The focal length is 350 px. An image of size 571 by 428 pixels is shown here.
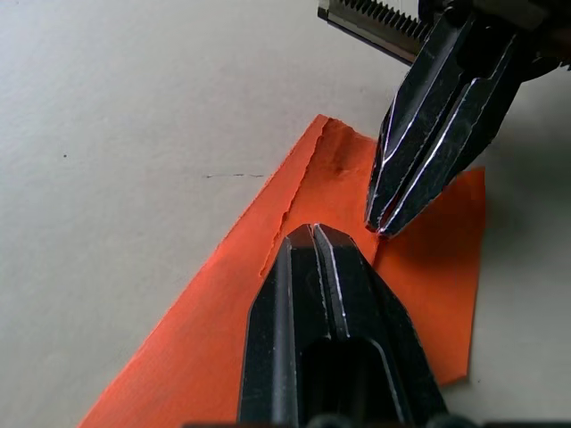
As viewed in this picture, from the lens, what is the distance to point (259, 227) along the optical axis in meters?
0.11

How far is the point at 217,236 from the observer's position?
0.11 metres

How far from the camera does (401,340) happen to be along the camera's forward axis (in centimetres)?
6.1

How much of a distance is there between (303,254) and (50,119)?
4.55 inches

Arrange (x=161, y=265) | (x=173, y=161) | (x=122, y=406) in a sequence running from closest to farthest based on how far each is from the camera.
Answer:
(x=122, y=406) → (x=161, y=265) → (x=173, y=161)

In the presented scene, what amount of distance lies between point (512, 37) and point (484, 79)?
1.8cm

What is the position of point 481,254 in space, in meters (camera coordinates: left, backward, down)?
(-0.063, -0.113, 0.013)

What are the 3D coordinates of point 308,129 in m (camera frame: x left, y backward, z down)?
(-0.009, -0.141, -0.034)

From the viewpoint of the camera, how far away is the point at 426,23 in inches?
4.84

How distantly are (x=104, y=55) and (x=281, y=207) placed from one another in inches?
4.54

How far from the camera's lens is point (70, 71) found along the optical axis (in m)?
0.15

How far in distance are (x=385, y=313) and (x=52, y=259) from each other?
0.09 meters

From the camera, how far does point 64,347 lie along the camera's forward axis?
0.08 meters

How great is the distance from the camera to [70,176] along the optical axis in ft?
0.38

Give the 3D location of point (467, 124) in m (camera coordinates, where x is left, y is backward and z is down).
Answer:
(-0.049, -0.094, -0.024)

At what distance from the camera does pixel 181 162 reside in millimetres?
124

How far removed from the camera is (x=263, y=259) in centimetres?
10.2

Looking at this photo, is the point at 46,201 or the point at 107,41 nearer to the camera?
the point at 46,201

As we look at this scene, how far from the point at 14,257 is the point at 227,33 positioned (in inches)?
5.72

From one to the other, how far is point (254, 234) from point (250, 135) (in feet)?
0.15

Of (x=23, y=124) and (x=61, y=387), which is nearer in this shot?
(x=61, y=387)

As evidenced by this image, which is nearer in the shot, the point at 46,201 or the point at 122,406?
the point at 122,406

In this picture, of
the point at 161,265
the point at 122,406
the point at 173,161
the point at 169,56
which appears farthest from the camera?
the point at 169,56
